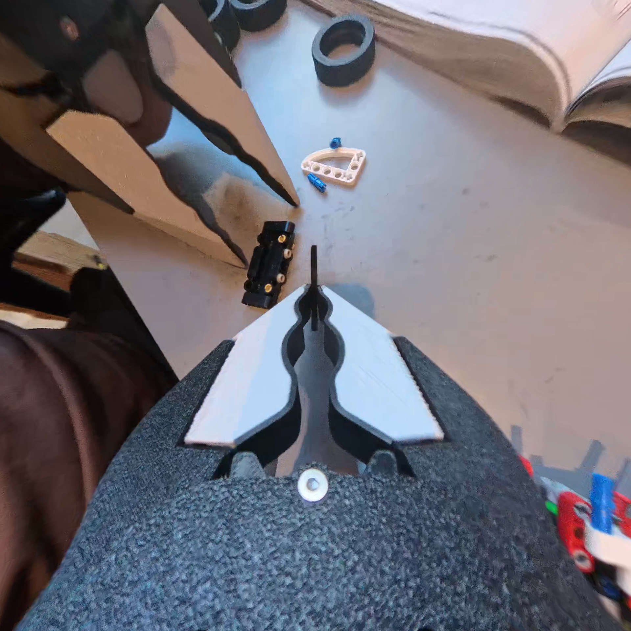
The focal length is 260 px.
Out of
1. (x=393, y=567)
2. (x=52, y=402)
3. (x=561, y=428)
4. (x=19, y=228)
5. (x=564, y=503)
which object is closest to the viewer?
(x=393, y=567)

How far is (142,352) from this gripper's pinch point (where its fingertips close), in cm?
23.7

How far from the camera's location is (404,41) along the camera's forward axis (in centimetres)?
17.2

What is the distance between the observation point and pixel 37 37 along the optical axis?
0.100 metres

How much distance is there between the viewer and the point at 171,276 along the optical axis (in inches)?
7.65

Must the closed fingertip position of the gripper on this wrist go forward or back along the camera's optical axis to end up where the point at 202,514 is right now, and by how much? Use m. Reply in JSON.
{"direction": "back", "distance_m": 0.105}

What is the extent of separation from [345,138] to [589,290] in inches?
6.52

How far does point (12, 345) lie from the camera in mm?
221

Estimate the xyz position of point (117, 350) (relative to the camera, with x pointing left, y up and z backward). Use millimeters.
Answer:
(202, -36, -270)

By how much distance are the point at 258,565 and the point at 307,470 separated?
0.020m

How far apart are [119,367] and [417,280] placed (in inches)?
10.87

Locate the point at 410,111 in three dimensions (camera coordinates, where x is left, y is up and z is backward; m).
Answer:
(-0.062, 0.133, -0.172)

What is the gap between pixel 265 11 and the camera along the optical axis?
0.203 metres

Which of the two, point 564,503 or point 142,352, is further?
point 142,352

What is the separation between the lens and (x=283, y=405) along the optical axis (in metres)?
0.072

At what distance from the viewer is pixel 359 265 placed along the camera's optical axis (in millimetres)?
163

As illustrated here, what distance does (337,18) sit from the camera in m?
0.180

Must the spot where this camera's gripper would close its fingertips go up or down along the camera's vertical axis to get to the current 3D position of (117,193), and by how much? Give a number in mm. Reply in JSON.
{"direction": "up", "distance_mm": 45}

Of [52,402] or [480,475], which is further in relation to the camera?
[52,402]

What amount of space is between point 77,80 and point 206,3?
6.98 inches

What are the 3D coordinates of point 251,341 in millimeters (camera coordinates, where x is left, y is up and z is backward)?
(23, -9, -95)

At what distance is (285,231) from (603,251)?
16.8 cm

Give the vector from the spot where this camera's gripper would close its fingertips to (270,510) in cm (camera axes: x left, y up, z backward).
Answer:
(0.8, -4.9, 10.5)

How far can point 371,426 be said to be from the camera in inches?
2.63

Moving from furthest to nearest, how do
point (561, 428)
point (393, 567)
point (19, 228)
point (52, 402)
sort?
point (19, 228)
point (52, 402)
point (561, 428)
point (393, 567)

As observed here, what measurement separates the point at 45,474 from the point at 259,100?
0.307 m

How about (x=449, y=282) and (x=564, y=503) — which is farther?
(x=449, y=282)
